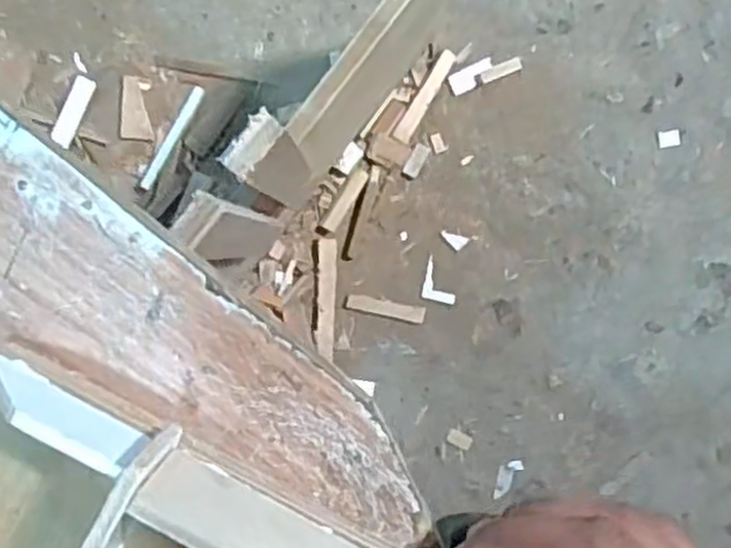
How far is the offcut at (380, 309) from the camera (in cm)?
99.5
